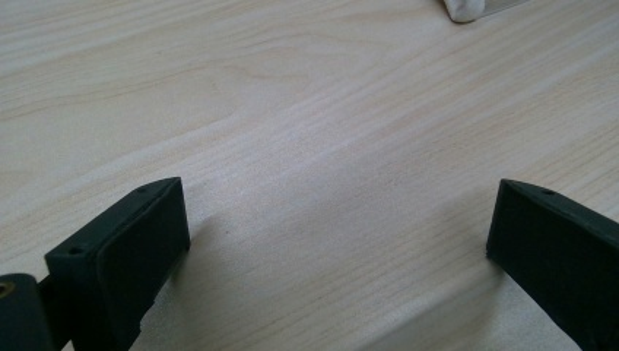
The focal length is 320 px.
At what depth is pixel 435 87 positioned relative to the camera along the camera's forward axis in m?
0.127

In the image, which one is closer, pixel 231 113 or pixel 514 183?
pixel 514 183

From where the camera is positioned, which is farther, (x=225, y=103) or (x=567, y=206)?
(x=225, y=103)

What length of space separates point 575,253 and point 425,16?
0.122 m

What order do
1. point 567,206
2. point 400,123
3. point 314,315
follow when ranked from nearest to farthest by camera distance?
point 567,206 < point 314,315 < point 400,123

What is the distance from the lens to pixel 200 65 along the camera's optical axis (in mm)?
133

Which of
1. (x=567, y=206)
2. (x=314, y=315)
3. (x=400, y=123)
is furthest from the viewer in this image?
(x=400, y=123)

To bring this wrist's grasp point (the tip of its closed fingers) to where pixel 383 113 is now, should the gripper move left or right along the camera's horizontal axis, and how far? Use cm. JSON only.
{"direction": "right", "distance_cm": 1.9}

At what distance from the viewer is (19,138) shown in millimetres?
118

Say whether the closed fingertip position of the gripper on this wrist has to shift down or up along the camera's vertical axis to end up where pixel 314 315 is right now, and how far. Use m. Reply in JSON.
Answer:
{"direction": "down", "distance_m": 0.033}

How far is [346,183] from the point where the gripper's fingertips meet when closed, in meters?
0.007

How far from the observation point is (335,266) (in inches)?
3.85

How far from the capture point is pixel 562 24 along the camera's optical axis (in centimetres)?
14.3

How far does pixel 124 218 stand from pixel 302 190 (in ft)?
0.188

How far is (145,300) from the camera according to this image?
0.066 metres

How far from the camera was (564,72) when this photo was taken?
0.428 feet

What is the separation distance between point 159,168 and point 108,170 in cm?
1.8

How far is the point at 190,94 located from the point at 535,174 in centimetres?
13.2

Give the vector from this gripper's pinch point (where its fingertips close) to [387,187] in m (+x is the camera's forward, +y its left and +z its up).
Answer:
(-0.005, -0.017, 0.003)

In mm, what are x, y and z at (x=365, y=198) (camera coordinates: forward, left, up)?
(107, -19, -8)

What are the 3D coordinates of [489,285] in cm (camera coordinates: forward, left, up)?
(9.5, -5.5, -3.3)

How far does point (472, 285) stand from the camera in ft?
0.313

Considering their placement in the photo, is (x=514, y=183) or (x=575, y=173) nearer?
(x=514, y=183)

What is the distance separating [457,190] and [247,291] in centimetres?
7.6

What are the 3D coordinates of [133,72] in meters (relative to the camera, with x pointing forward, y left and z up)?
(0.131, 0.073, 0.043)

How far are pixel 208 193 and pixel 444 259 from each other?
0.080 meters

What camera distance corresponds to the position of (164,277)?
2.90 inches
